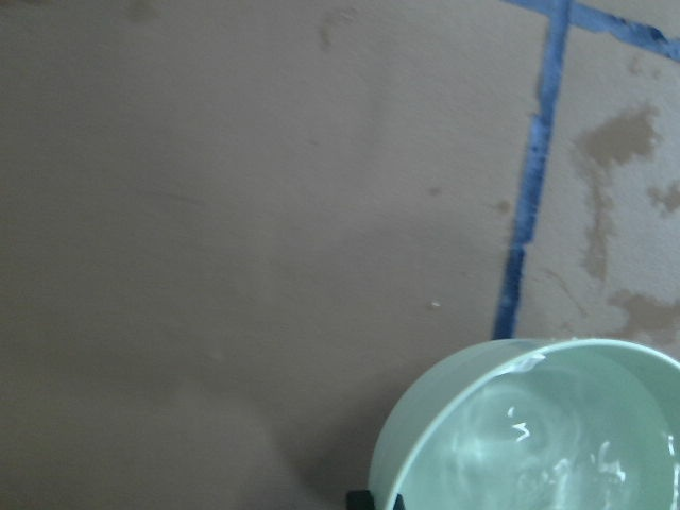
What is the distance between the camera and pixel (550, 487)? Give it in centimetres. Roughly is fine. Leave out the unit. 20
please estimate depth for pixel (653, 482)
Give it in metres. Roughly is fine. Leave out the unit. 0.19
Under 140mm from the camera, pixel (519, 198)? no
